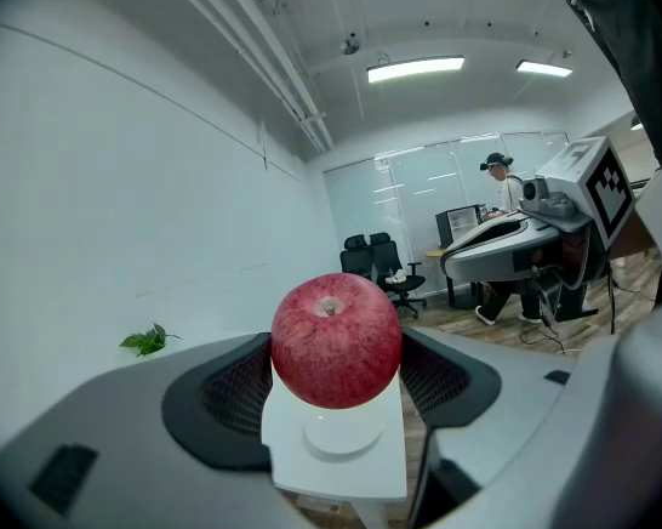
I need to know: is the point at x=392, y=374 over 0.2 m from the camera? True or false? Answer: false
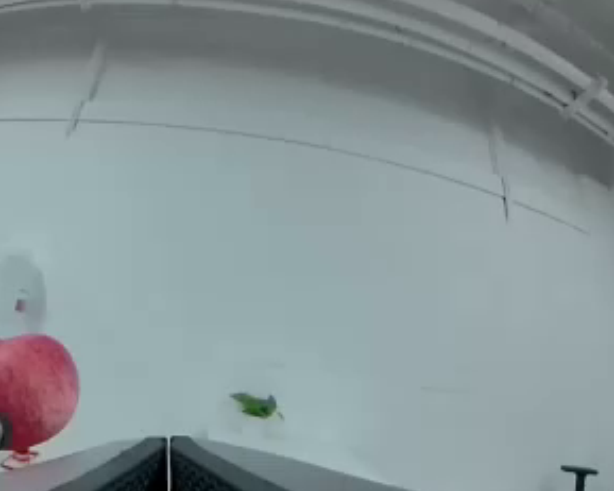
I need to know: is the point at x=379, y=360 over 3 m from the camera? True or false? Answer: false
